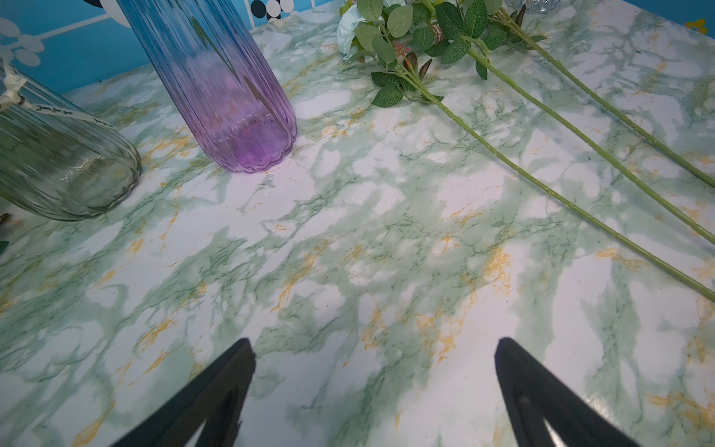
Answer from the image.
the green stem at column 403, row 73 lateral side relative to the gripper	right
the purple vase at column 205, row 54 lateral side relative to the gripper	left
the green stem at column 403, row 73 depth along approach from the fingertips (centimeters)	32
